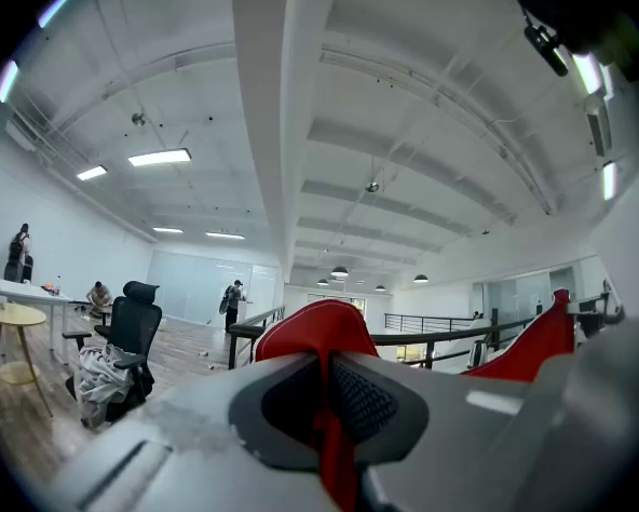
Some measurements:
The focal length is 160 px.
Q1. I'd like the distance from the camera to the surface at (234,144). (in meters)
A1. About 2.53 m.

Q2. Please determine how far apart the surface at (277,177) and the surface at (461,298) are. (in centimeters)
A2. Just about 662 cm.

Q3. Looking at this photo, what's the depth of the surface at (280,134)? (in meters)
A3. Roughly 0.90 m from the viewpoint.

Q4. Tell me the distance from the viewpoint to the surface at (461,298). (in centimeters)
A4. About 459 cm from the camera.

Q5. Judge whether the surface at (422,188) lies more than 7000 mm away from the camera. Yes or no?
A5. No

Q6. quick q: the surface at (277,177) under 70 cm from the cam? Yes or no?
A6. No

